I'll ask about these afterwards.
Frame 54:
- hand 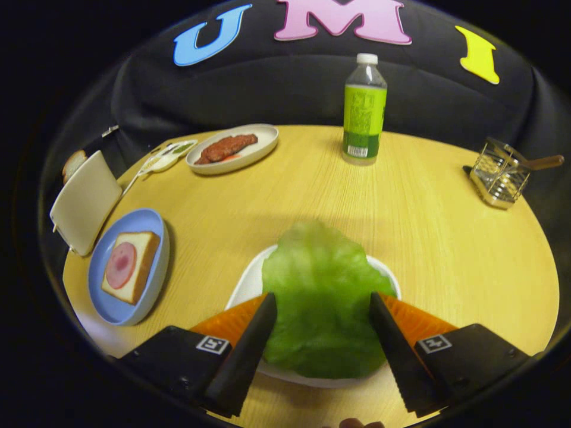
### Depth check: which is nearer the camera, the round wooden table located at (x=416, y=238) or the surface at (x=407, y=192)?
round wooden table located at (x=416, y=238)

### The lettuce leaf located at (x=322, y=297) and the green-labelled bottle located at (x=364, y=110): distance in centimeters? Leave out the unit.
26.2

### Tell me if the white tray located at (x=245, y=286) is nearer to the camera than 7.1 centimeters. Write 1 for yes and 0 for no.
0

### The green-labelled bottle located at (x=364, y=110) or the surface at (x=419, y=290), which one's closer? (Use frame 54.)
surface at (x=419, y=290)

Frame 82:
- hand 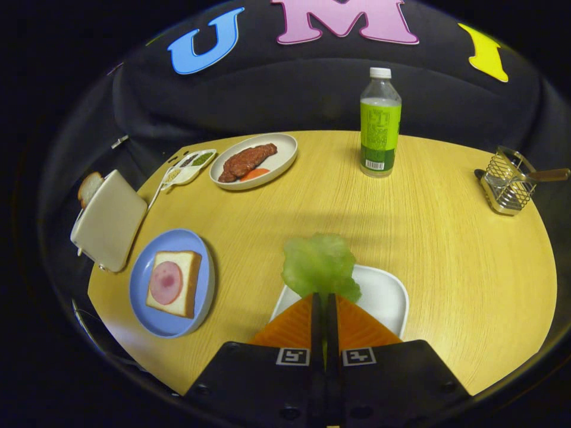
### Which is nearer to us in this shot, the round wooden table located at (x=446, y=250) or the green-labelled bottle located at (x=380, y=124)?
round wooden table

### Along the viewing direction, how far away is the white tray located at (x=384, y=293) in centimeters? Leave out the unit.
17.1

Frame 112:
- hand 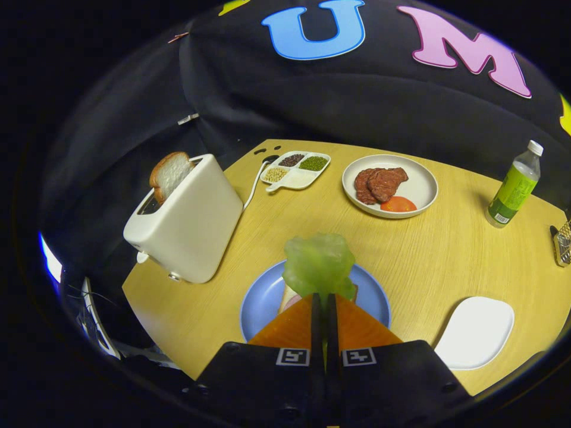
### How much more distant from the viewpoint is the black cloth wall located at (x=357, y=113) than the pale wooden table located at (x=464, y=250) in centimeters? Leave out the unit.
25.7

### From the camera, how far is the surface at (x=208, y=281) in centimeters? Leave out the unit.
33.9

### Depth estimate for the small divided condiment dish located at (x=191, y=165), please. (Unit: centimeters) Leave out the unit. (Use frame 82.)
50.8

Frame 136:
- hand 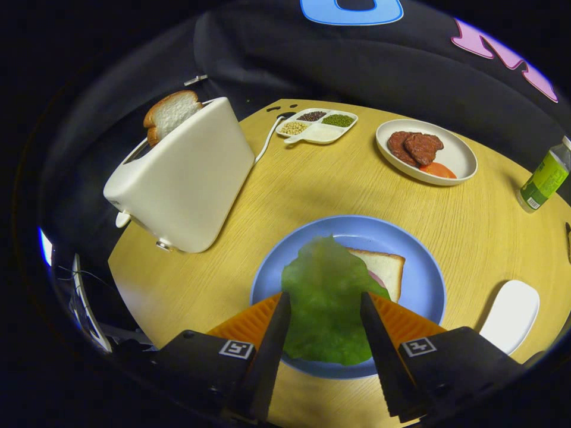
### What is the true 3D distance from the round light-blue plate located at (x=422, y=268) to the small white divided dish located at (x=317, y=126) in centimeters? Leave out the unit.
36.0

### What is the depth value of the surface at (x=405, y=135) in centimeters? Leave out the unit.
29.4

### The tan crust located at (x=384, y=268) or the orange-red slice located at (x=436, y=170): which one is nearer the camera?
tan crust

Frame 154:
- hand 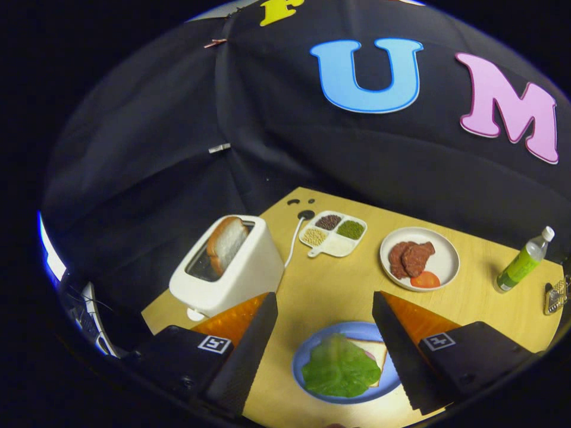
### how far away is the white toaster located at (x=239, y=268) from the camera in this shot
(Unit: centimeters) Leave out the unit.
27.8

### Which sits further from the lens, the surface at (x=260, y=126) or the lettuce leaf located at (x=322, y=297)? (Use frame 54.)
surface at (x=260, y=126)

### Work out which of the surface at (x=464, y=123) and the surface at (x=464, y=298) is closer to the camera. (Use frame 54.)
surface at (x=464, y=298)

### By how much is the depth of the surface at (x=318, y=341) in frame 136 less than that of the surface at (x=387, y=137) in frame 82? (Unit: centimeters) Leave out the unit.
11.0

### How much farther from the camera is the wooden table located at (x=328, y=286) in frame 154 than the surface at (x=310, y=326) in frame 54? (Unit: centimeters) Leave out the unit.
26.8

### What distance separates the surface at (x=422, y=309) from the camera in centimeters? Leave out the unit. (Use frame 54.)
11.8

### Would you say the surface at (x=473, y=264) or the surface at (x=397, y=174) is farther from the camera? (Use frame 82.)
surface at (x=397, y=174)

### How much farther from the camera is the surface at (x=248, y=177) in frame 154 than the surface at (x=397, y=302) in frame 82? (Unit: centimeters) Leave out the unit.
78.8

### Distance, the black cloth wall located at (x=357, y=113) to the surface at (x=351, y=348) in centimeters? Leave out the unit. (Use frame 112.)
60.8

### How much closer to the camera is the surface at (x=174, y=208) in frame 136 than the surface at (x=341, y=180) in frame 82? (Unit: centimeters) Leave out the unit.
12.6

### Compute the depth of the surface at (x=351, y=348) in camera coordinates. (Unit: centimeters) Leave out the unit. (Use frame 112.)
6.5

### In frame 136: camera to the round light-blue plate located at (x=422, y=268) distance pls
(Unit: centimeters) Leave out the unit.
15.9

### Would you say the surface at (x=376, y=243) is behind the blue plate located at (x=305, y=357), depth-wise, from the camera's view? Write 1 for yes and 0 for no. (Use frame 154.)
1

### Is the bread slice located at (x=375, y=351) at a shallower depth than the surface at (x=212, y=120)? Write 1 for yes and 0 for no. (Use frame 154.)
1

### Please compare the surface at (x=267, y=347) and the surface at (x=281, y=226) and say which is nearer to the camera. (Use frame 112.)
surface at (x=267, y=347)

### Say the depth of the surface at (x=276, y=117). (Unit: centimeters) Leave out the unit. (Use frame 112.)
66.3

